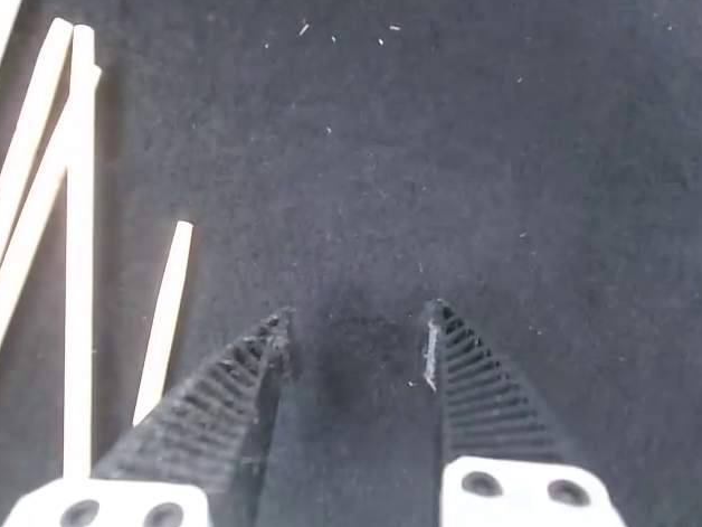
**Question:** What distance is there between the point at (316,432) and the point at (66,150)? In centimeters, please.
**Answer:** 10 cm.

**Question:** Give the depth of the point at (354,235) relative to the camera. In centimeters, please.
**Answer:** 14 cm.

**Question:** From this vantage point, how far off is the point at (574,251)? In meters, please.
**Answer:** 0.15 m.

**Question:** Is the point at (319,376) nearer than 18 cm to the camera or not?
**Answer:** Yes.

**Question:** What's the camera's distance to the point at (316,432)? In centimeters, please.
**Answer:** 14 cm.

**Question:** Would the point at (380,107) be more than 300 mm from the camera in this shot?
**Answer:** No.

